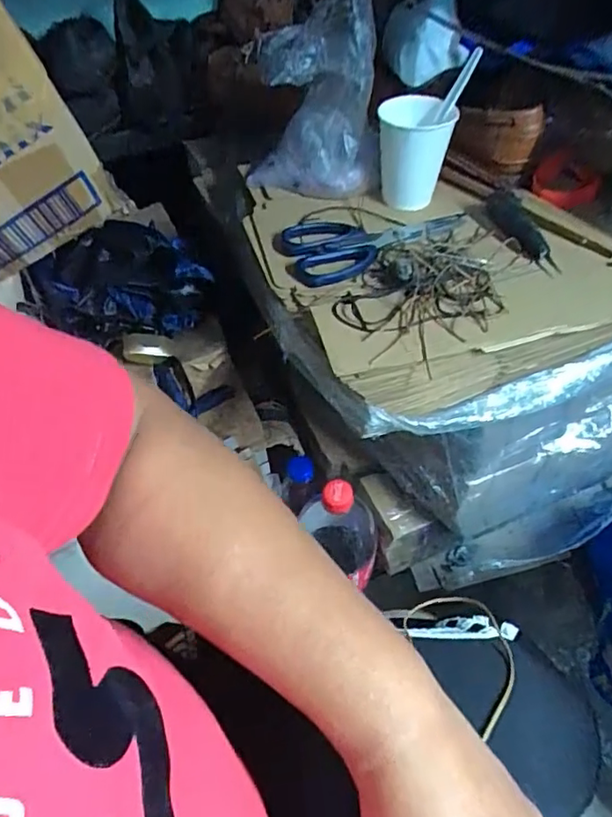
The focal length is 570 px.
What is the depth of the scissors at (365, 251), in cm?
53.2
